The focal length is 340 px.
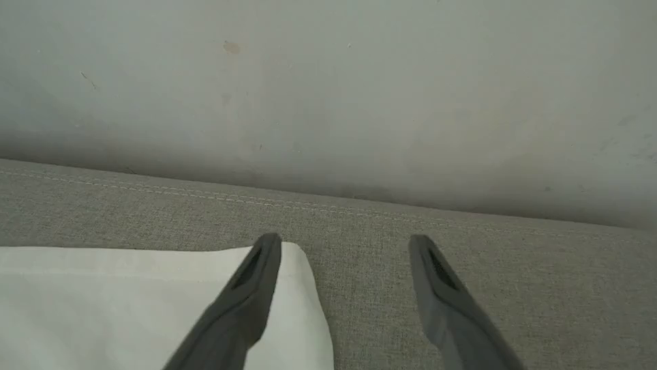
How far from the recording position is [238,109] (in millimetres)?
257

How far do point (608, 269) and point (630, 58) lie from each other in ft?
0.424

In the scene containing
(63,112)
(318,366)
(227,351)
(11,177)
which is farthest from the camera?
(63,112)

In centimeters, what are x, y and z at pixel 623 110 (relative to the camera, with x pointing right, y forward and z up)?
(18.1, 19.6, 4.6)

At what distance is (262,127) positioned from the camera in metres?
0.274

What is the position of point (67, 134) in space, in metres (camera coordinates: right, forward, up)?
(-0.249, 0.327, 0.048)

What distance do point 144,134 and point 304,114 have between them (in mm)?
158

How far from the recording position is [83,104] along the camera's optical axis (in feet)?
0.921

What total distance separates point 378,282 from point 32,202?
23.3 cm

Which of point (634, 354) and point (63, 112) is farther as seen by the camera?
point (63, 112)

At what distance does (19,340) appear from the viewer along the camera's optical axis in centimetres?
17.4

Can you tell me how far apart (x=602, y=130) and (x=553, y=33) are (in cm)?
9.6

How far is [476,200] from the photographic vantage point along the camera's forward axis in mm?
326

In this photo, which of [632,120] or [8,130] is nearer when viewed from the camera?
[632,120]

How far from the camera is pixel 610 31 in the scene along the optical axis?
155mm

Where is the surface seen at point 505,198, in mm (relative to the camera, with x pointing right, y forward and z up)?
(169, 314, -13)

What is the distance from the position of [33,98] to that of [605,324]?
446 millimetres

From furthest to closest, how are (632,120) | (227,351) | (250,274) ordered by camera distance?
(632,120)
(250,274)
(227,351)

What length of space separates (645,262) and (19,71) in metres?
0.466

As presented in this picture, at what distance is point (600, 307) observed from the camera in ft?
0.616

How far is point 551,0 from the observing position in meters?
0.147

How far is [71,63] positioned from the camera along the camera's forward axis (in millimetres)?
239

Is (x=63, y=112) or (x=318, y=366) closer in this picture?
(x=318, y=366)
